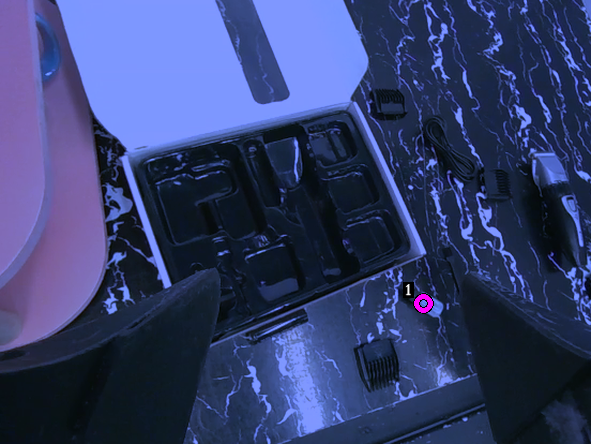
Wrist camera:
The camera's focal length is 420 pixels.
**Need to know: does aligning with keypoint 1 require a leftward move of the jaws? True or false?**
False

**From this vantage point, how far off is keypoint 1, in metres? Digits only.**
0.516

